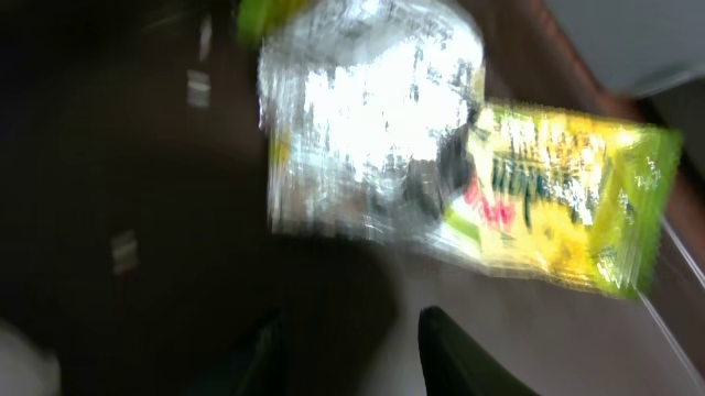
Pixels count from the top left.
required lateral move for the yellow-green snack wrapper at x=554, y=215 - right
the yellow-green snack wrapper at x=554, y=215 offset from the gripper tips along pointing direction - 3.3 cm
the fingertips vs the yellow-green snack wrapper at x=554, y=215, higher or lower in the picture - lower
